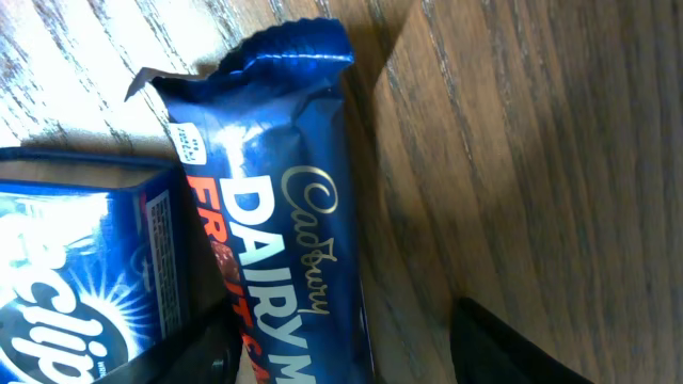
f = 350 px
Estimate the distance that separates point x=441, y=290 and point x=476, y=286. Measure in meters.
Roughly 0.010 m
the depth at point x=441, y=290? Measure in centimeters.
Roughly 9.4 cm
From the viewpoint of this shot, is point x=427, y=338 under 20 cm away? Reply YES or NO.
YES
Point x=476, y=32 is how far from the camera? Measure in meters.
Roughly 0.070 m
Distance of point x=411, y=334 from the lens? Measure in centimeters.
Roughly 10.0 cm
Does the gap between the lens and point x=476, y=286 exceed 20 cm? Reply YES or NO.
NO
